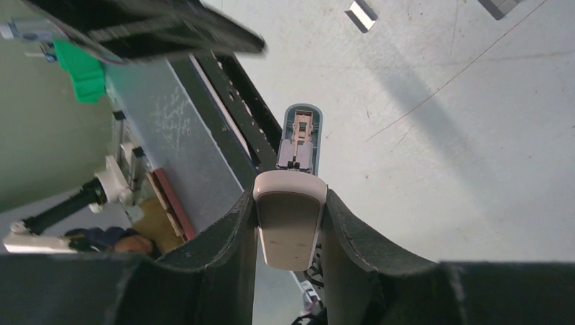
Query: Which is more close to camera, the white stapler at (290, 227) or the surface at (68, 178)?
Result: Should be the white stapler at (290, 227).
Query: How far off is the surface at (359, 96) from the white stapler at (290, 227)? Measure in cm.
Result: 18.3 cm
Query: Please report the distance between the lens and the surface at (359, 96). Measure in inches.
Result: It's 11.0 in away.
